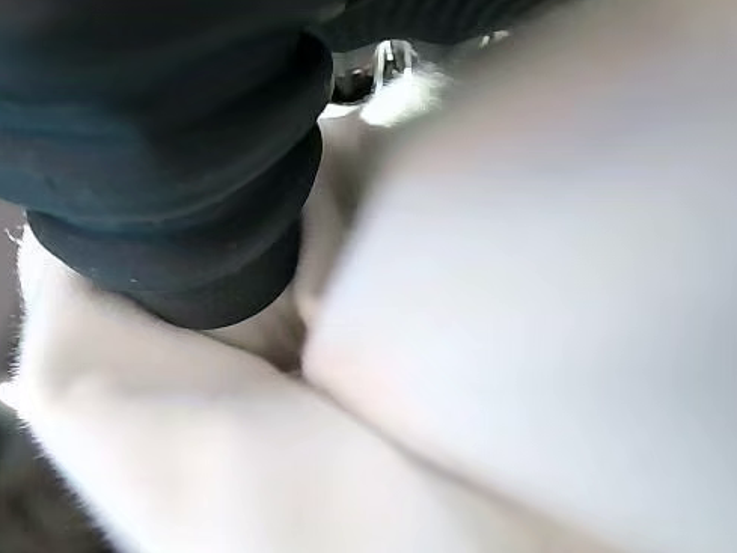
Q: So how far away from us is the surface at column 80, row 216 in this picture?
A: The estimated depth of the surface at column 80, row 216 from the camera is 0.061 meters.
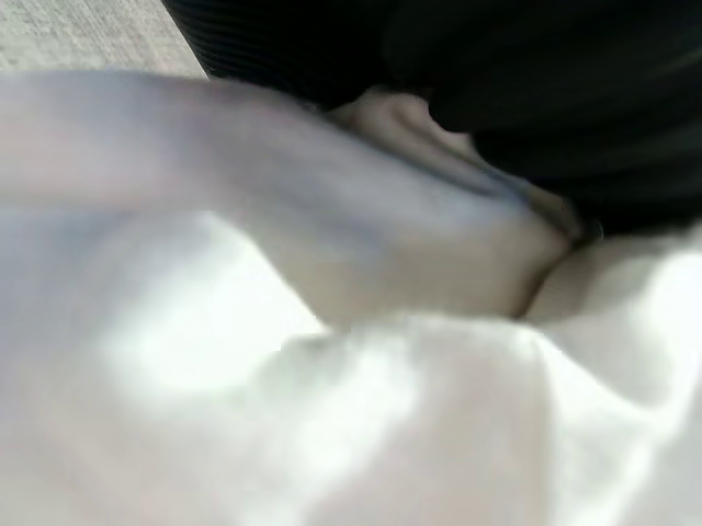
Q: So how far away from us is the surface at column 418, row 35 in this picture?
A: The estimated depth of the surface at column 418, row 35 from the camera is 0.061 meters.
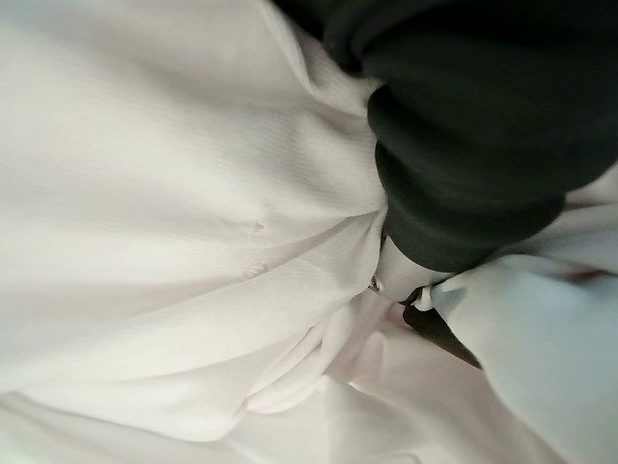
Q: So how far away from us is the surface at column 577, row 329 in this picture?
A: The estimated depth of the surface at column 577, row 329 from the camera is 0.078 meters.
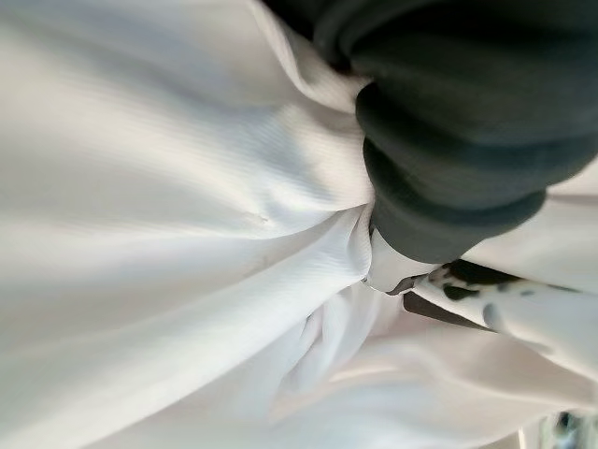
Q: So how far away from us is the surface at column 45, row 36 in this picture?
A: The estimated depth of the surface at column 45, row 36 from the camera is 0.069 meters.
